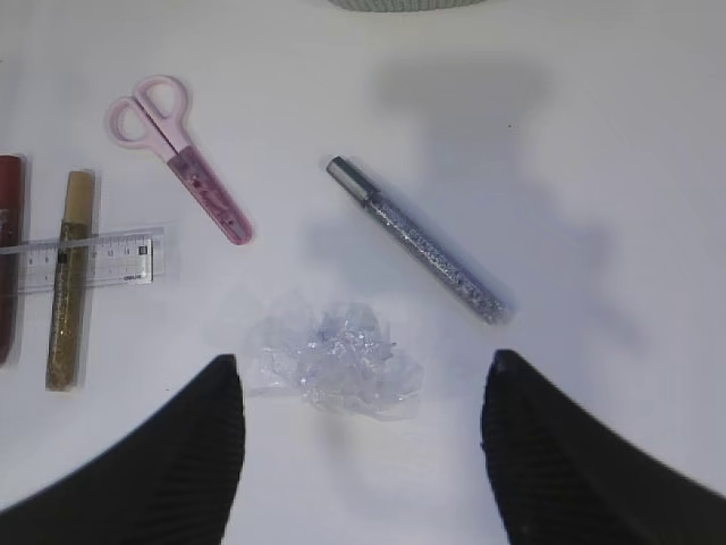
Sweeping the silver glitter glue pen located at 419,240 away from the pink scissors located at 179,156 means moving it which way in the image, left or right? right
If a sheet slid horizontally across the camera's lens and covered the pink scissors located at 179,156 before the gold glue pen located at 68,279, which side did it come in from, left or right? right
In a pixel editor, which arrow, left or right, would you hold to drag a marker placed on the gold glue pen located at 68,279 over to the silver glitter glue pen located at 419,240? right
